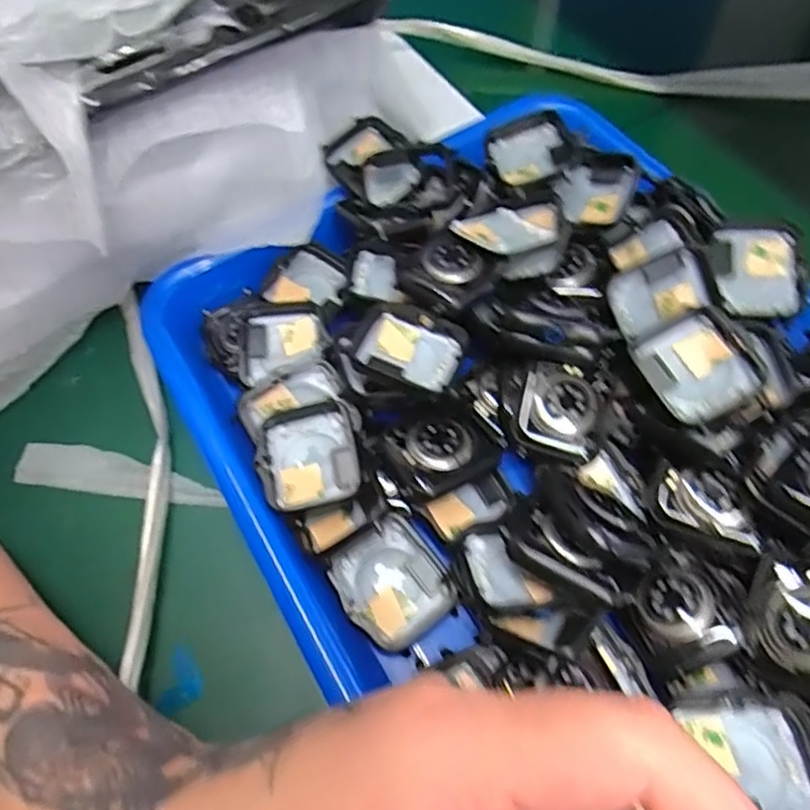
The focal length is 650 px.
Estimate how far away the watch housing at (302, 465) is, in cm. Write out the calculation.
Edges: (256, 470), (358, 448)
Physical size ≈ 4.1 cm
Size in pixels = √((358 − 256)² + (470 − 448)²) = 104 px
Depth = focal length × physical size / size in pixels = 650 × 4.1 / 104 = 25.6 cm
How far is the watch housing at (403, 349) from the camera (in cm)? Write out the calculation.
Edges: (359, 325), (459, 367)
Physical size ≈ 4.4 cm
Size in pixels = √((459 − 359)² + (367 − 325)²) = 108 px
Depth = focal length × physical size / size in pixels = 650 × 4.4 / 108 = 26.5 cm
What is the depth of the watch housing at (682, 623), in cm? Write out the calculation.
Edges: (637, 646), (744, 586)
Physical size ≈ 4.2 cm
Size in pixels = √((744 − 637)² + (646 − 586)²) = 123 px
Depth = focal length × physical size / size in pixels = 650 × 4.2 / 123 = 22.2 cm
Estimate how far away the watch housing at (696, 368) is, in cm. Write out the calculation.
Edges: (650, 388), (745, 338)
Physical size ≈ 4.0 cm
Size in pixels = √((745 − 650)² + (388 − 338)²) = 107 px
Depth = focal length × physical size / size in pixels = 650 × 4.0 / 107 = 24.3 cm
